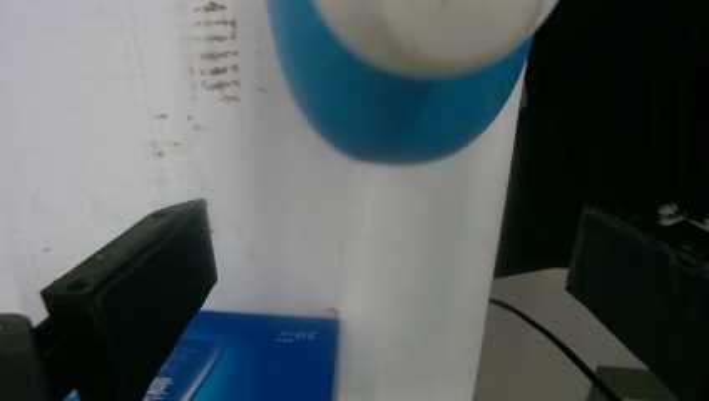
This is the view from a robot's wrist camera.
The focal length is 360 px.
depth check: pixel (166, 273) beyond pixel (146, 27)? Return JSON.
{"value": false}

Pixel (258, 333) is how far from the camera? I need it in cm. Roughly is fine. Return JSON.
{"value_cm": 32}

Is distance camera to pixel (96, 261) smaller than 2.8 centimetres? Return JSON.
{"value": false}

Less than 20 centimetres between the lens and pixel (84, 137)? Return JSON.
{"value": false}

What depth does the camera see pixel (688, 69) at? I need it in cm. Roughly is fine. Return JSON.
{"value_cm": 32}

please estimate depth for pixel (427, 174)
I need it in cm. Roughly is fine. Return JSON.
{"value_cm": 31}

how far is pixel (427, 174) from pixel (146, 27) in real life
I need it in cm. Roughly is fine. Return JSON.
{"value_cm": 25}

